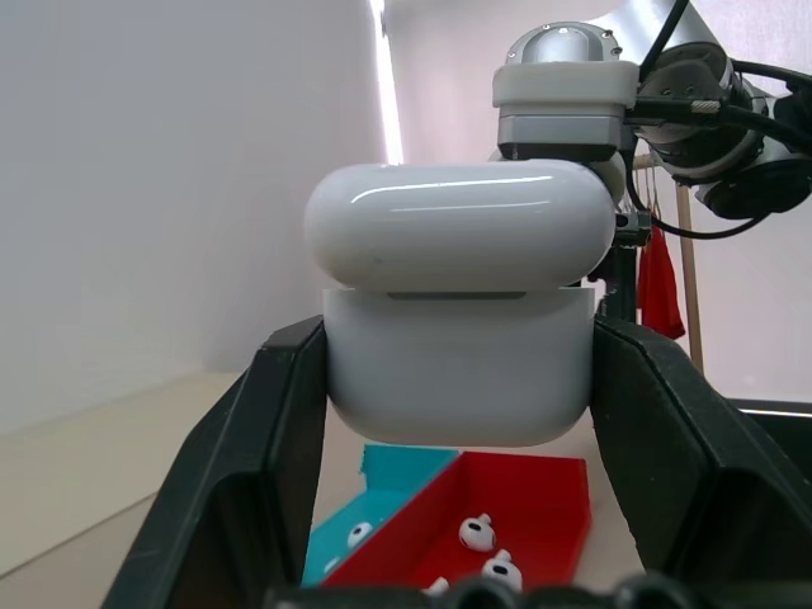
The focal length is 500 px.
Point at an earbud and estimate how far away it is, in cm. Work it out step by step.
Pixel: (477, 536)
Edge pixels: (461, 539), (493, 530)
Span in the image = √((493 − 461)² + (539 − 530)²) = 33 px
True span ≈ 1.7 cm
Depth = focal length × true span ÷ span in the image = 500 × 1.7 ÷ 33 = 25.8 cm
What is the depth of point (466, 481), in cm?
31.2
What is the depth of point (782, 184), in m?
0.294
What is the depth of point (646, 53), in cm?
24.6
